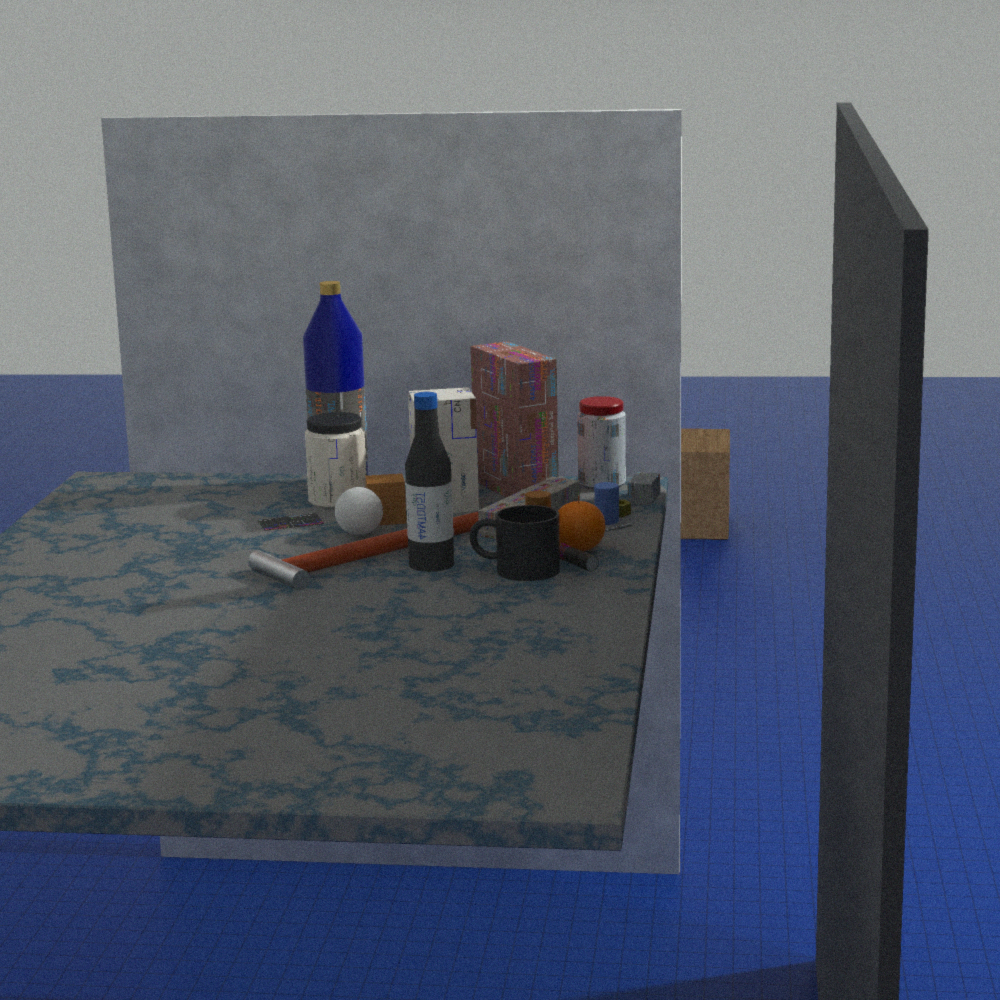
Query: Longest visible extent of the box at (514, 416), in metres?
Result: 0.22 m
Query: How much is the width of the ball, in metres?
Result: 0.06 m
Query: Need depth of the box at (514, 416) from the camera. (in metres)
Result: 2.77 m
